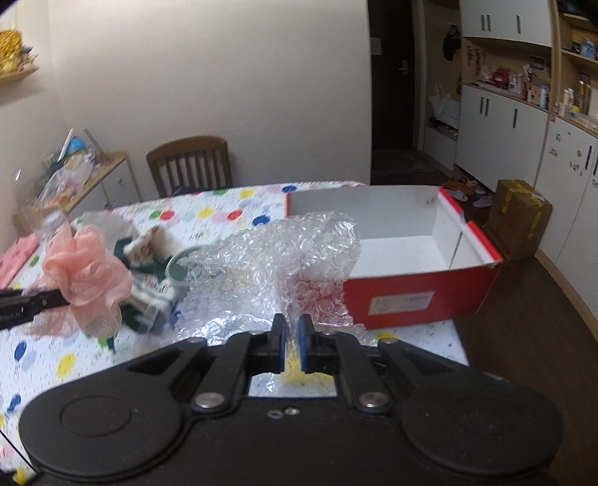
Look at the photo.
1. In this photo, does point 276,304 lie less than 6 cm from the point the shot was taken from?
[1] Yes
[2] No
2
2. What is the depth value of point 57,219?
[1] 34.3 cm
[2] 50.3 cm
1
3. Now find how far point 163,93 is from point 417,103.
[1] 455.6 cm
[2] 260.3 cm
2
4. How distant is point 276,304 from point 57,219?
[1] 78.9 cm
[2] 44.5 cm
2
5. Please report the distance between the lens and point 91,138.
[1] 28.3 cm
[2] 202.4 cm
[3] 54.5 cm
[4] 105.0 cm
4
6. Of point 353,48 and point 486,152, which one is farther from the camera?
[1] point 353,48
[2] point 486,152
2
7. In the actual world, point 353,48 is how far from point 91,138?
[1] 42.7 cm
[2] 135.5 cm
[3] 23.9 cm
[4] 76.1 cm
2
